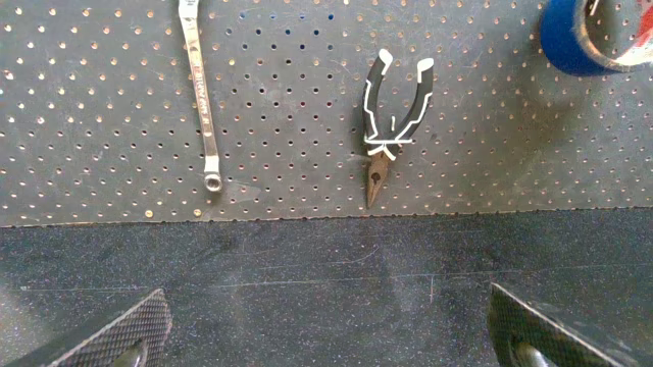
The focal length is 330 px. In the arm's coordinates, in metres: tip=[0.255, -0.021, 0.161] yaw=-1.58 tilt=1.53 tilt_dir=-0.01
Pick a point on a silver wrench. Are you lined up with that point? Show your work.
Silver wrench: pixel (207, 134)
Going straight down, the gripper lands: below the picture
Offset right in the picture: about -0.124 m
Offset up in the picture: about 0.231 m
Picture right, in the arm's axes = (cos(yaw), sin(yaw)) = (cos(-1.58), sin(-1.58)) = (-0.009, -1.000)
Picture up, in the arm's axes = (-sin(yaw), cos(yaw)) = (1.000, -0.009)
Move = offset right * picture right + offset up * picture up = -0.124 * (-0.009, -1.000) + 0.231 * (1.000, -0.009) = (0.232, 0.122) m
Goal = tip + move = (0.255, -0.021) + (0.232, 0.122) = (0.487, 0.101) m
Length of the move = sqrt(0.232^2 + 0.122^2) = 0.262 m
Lined up (within 0.02 m)? 0.262 >= 0.02, so no
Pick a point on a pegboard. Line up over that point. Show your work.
Pegboard: pixel (534, 136)
Going straight down, the gripper lands: below the picture
Offset right in the picture: about 0.215 m
Offset up in the picture: about 0.284 m
Picture right, in the arm's axes = (cos(yaw), sin(yaw)) = (cos(-1.58), sin(-1.58)) = (-0.009, -1.000)
Picture up, in the arm's axes = (-sin(yaw), cos(yaw)) = (1.000, -0.009)
Move = offset right * picture right + offset up * picture up = 0.215 * (-0.009, -1.000) + 0.284 * (1.000, -0.009) = (0.282, -0.218) m
Goal = tip + move = (0.255, -0.021) + (0.282, -0.218) = (0.537, -0.239) m
Length of the move = sqrt(0.282^2 + (-0.218)^2) = 0.356 m
Lined up before moving (within 0.02 m)? 0.356 >= 0.02, so no
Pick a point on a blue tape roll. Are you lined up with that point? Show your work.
Blue tape roll: pixel (574, 56)
Going straight down, the gripper lands: below the picture
Offset right in the picture: about 0.207 m
Offset up in the picture: about 0.255 m
Picture right, in the arm's axes = (cos(yaw), sin(yaw)) = (cos(-1.58), sin(-1.58)) = (-0.009, -1.000)
Picture up, in the arm's axes = (-sin(yaw), cos(yaw)) = (1.000, -0.009)
Move = offset right * picture right + offset up * picture up = 0.207 * (-0.009, -1.000) + 0.255 * (1.000, -0.009) = (0.253, -0.209) m
Goal = tip + move = (0.255, -0.021) + (0.253, -0.209) = (0.508, -0.230) m
Length of the move = sqrt(0.253^2 + (-0.209)^2) = 0.328 m
Lined up (within 0.02 m)? 0.328 >= 0.02, so no
